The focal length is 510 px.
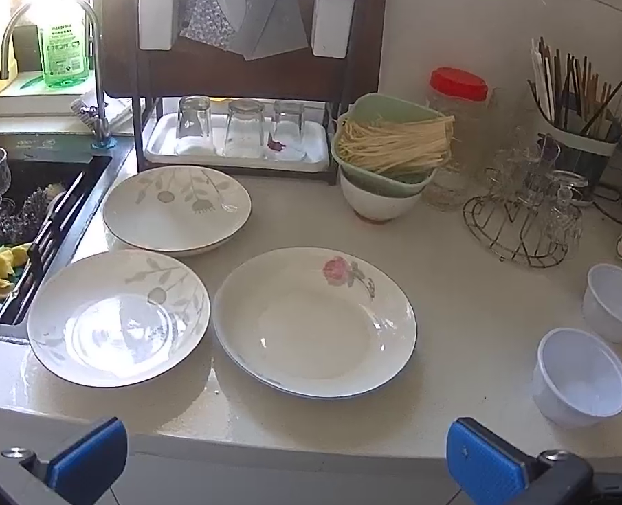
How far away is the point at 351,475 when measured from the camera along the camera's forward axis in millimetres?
460

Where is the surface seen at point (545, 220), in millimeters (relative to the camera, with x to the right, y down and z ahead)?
(319, -50, 652)

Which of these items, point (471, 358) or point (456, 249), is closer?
point (471, 358)

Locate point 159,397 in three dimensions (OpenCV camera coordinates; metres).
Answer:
(-0.140, 0.132, 0.447)

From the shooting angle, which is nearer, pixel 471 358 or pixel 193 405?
pixel 193 405

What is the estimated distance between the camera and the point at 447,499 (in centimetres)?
52.0

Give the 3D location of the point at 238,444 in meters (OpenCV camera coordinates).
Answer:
(-0.063, 0.166, 0.422)

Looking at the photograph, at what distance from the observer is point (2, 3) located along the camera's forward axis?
763 millimetres

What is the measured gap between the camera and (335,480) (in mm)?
469

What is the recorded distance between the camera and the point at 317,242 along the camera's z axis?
655 millimetres

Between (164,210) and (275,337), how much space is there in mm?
258

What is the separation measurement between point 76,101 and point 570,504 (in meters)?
0.923

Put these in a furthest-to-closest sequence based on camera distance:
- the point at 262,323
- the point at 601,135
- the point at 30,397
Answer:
the point at 601,135 → the point at 262,323 → the point at 30,397

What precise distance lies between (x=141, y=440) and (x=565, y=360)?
456 millimetres

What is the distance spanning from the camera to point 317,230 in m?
0.674

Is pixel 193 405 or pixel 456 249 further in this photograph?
pixel 456 249

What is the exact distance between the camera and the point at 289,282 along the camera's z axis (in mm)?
567

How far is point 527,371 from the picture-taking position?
1.745 feet

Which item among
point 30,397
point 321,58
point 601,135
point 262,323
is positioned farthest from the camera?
point 601,135

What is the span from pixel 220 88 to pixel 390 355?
1.535ft

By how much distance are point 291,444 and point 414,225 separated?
0.385m

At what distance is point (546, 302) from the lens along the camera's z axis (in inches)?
24.69

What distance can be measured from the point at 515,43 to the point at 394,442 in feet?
2.207
